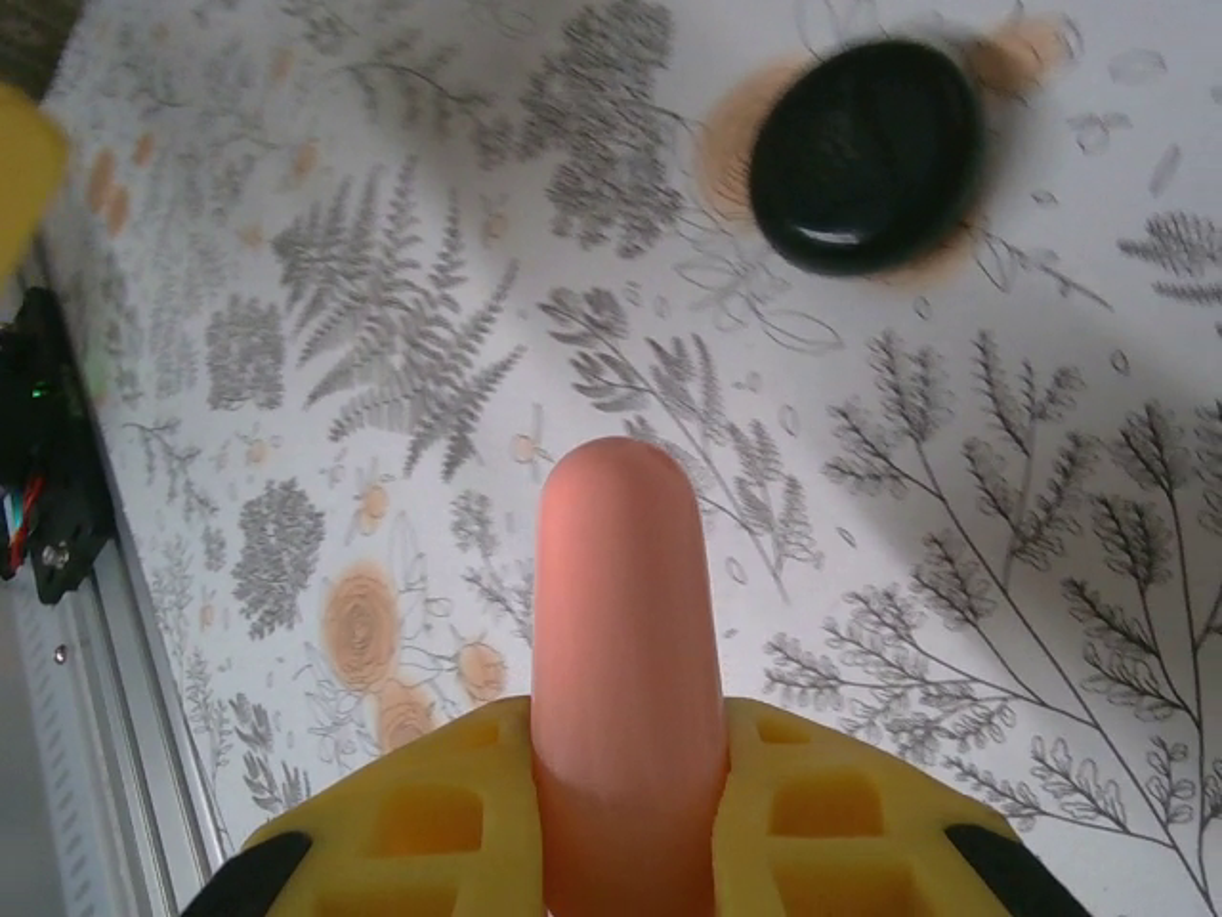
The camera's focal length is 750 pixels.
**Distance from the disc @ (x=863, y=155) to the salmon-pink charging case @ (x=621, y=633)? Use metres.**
0.115 metres

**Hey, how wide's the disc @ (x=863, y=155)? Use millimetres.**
47 millimetres

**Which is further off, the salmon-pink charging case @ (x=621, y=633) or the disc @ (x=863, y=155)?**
the disc

